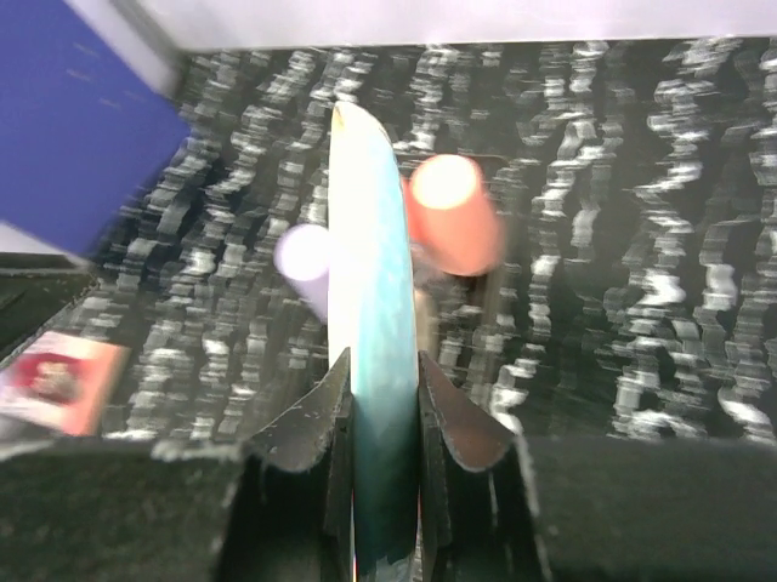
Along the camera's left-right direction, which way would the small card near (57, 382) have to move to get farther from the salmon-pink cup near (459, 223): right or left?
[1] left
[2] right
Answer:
[1] left
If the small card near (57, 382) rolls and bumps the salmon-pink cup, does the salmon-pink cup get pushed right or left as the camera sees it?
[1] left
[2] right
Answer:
[2] right
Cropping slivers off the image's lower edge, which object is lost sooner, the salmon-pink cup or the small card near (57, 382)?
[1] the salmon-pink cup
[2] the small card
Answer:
[2] the small card
